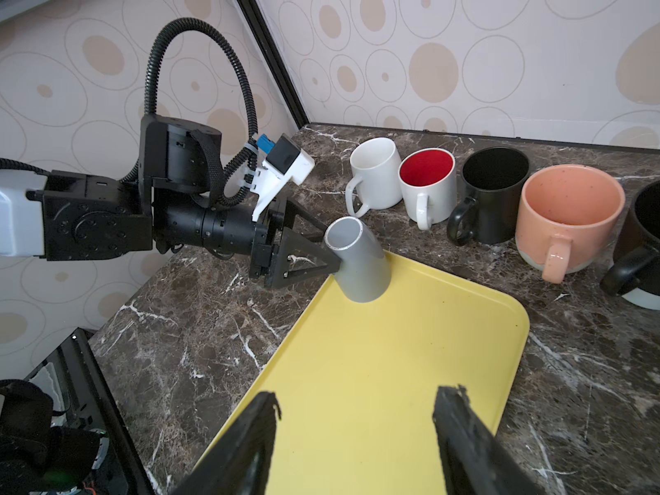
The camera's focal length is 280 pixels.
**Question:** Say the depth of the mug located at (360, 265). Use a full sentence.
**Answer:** The mug located at (360, 265) lies at roughly 35.1 centimetres from the camera.

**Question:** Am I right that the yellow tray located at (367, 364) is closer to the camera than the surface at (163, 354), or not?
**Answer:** yes

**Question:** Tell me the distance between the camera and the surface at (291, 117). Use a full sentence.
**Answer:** The photo places the surface at (291, 117) at a depth of 86.6 centimetres.

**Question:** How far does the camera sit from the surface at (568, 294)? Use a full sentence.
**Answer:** Measured from the camera, the surface at (568, 294) is 30.0 centimetres away.

